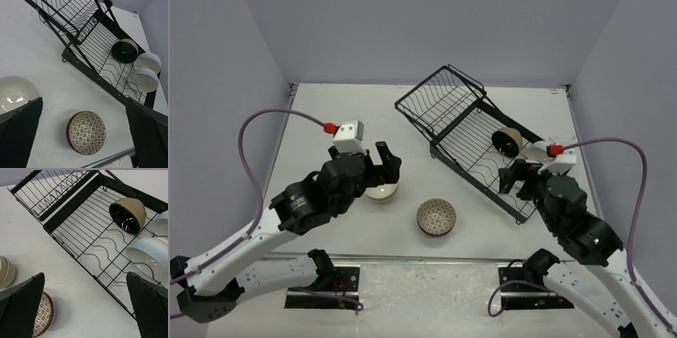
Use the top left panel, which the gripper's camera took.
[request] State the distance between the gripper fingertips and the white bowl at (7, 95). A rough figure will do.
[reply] approx. 0.30 m
